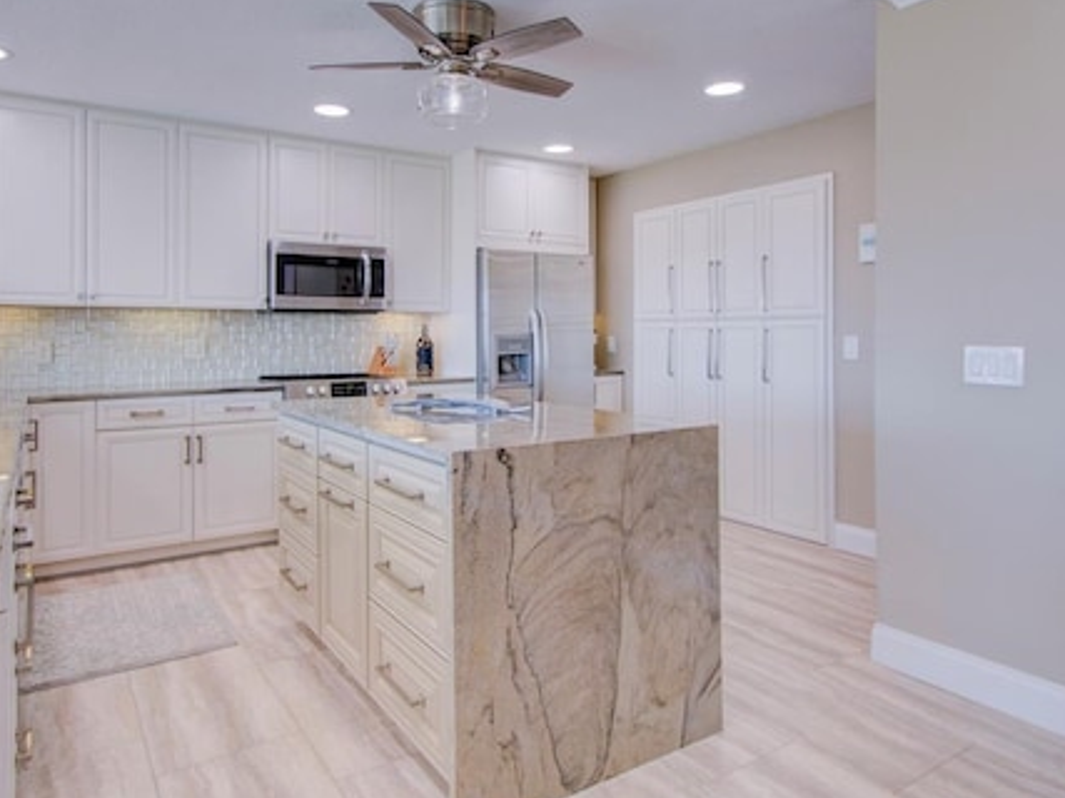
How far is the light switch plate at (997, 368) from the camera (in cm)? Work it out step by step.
Edge pixels: (962, 365), (1025, 367)
Actual size ≈ 19.6 cm
Apparent size = sqrt((1025 - 962)^2 + (367 - 365)^2) = 63 px
Focal length ≈ 740 px
Distance from the camera = focal length * actual size / apparent size = 740 * 19.6 / 63 = 230.2 cm
